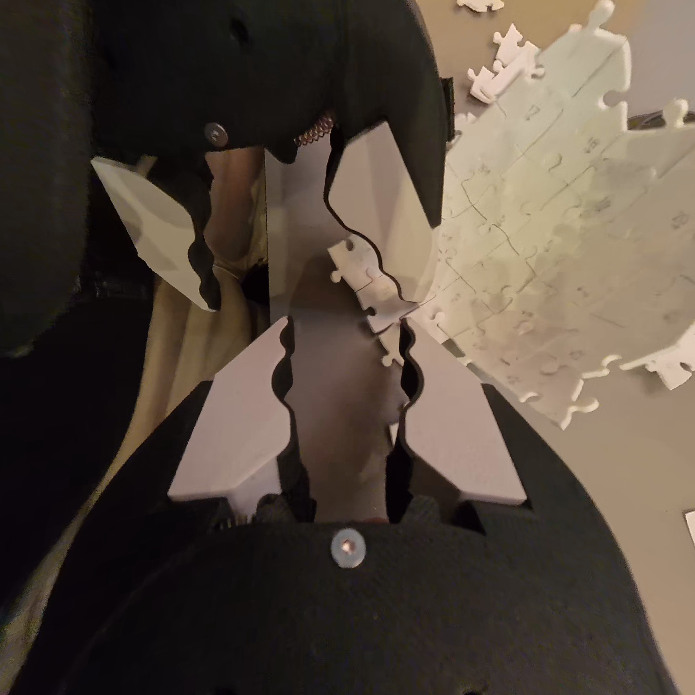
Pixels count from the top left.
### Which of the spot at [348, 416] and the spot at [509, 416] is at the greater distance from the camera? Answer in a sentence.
The spot at [348, 416] lies farther out.

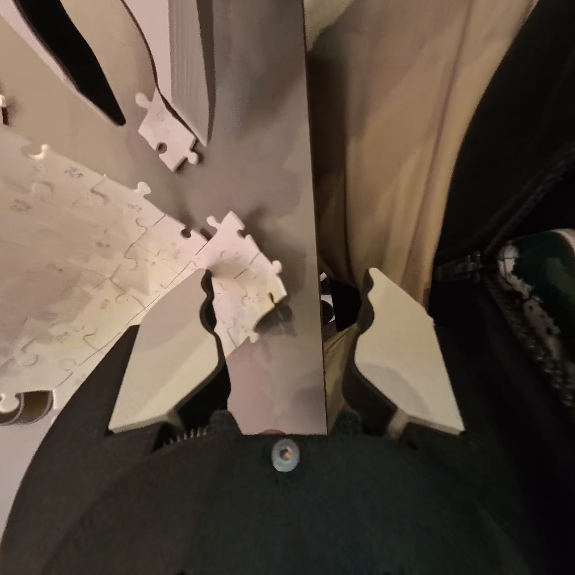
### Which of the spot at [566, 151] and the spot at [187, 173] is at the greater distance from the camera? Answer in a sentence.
The spot at [187, 173] lies farther out.

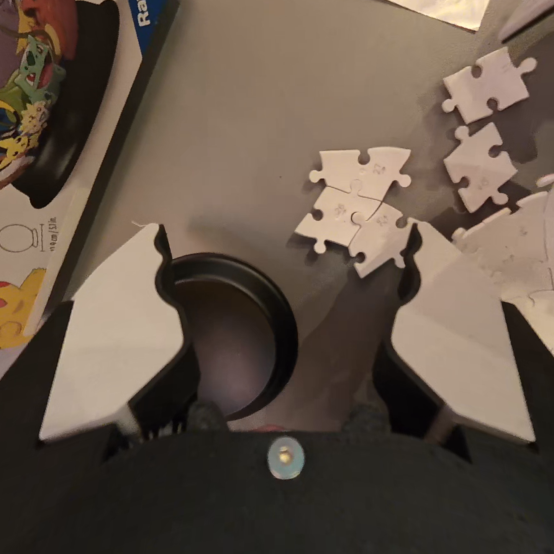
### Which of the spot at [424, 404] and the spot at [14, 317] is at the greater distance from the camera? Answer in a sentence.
The spot at [14, 317] lies farther out.

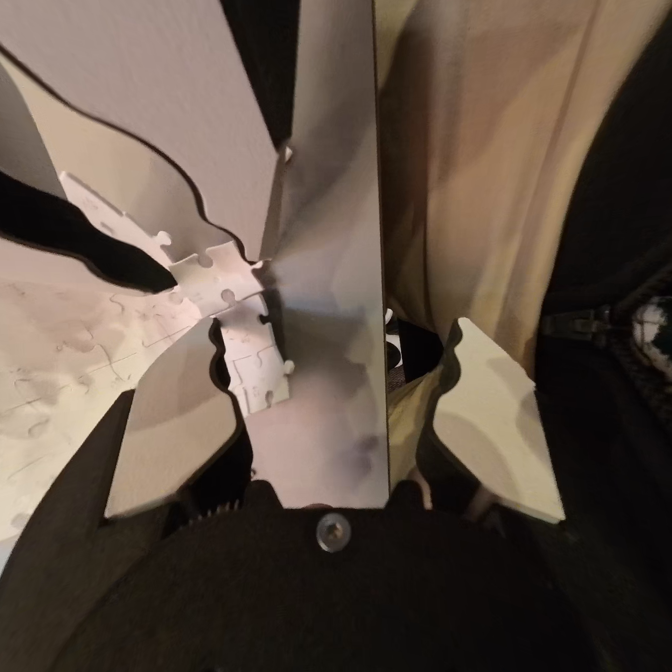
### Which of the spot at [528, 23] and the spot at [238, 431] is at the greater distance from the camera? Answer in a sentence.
The spot at [528, 23] lies farther out.

